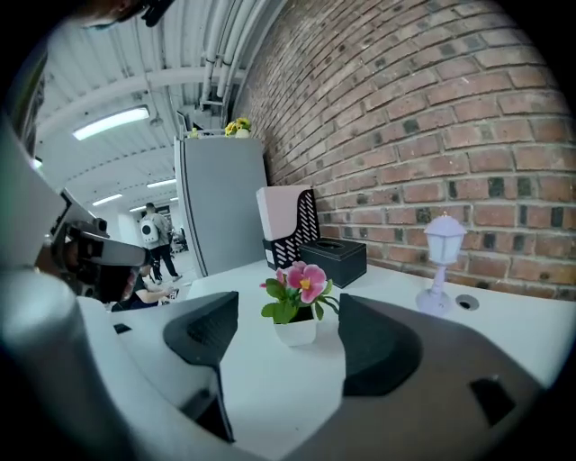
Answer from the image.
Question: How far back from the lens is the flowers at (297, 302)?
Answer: Its depth is about 17.4 centimetres.

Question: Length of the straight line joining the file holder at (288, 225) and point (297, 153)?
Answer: Just about 40.3 centimetres.

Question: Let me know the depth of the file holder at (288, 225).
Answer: About 55.5 centimetres from the camera.

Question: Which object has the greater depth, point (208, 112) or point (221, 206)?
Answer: Point (208, 112).

